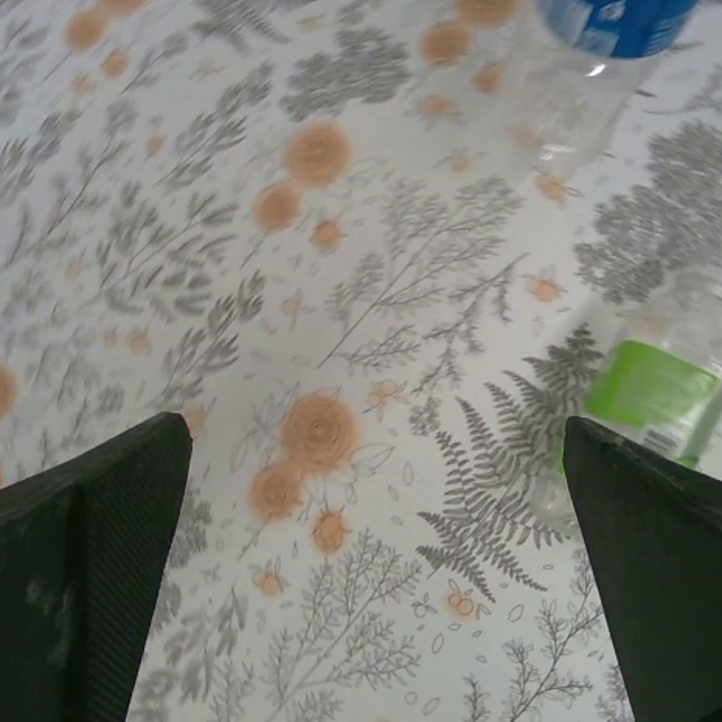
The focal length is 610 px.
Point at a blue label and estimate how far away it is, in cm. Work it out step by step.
Location: (610, 16)
Edges: (542, 17), (688, 17)
Size in the image = 688 - 542 = 146 px
Physical size ~ 5.3 cm
Depth = focal length * physical size / size in the image = 610 * 5.3 / 146 = 22.1 cm
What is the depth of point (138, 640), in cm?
12.0
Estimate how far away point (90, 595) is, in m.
0.101
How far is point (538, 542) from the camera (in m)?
0.327
